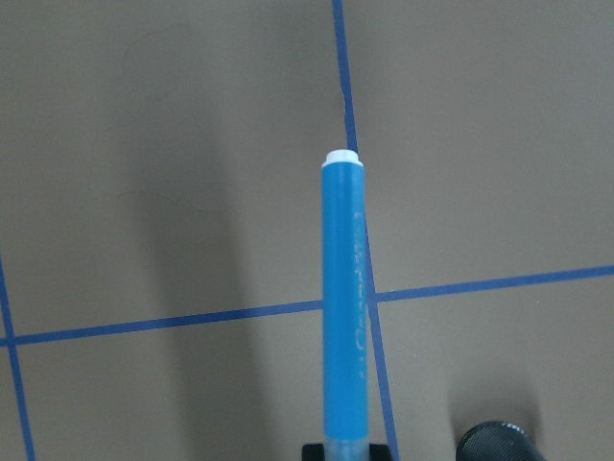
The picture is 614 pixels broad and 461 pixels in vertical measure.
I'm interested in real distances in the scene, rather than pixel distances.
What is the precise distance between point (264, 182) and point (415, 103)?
0.176 meters

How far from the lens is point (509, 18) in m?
0.443

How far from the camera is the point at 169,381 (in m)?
0.484

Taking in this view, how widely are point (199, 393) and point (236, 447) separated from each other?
0.235 feet

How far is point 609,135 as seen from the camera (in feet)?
1.453

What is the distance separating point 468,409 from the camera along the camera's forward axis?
0.466 metres

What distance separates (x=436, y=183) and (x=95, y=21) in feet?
1.304

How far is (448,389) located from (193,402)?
27.5 centimetres

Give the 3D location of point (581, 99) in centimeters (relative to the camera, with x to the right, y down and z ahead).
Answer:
(27.6, -13.0, 44.3)

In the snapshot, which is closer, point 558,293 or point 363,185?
point 363,185

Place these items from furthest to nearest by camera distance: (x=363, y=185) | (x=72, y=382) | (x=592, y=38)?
1. (x=72, y=382)
2. (x=592, y=38)
3. (x=363, y=185)

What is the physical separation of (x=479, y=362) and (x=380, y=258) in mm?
150

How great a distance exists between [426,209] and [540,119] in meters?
0.145

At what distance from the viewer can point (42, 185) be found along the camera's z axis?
0.482m

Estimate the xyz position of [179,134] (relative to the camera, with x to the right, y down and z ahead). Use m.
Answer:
(-0.135, -0.100, 0.469)

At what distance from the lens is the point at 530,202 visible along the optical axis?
17.77 inches

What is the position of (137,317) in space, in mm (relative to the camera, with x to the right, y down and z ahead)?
(-185, 97, 483)

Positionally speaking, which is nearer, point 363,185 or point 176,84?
point 363,185

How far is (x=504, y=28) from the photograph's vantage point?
0.444 m

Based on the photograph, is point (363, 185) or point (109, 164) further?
point (109, 164)

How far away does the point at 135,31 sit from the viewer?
46.6 centimetres

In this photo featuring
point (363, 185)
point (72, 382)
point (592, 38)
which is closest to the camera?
point (363, 185)

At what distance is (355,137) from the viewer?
18.04 inches
